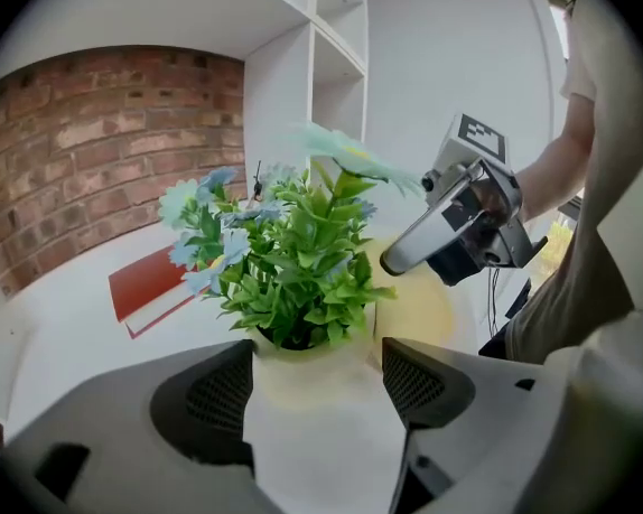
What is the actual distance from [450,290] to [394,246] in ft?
0.77

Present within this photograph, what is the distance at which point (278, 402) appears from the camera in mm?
122

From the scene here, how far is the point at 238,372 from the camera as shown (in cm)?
6.4

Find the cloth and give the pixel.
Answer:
(416,308)

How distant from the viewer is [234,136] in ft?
1.43

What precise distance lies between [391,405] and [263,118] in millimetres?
559

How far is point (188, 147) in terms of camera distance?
342mm

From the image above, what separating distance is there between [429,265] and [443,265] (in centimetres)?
1.9

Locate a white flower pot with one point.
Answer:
(308,404)

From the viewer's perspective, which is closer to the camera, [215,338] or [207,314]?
[215,338]

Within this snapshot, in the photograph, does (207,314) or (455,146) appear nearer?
(455,146)

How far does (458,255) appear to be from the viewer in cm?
16.0

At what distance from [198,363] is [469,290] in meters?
0.40

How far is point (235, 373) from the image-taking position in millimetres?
62

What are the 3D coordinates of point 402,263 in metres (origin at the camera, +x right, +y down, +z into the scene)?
(0.067, 0.005, 0.131)

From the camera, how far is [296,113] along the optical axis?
0.28m

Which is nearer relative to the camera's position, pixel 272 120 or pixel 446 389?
pixel 446 389

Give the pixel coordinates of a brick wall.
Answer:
(83, 153)

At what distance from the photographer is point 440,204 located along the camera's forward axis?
11.8cm

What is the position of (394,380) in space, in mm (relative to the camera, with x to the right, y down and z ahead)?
(37, 62, 70)
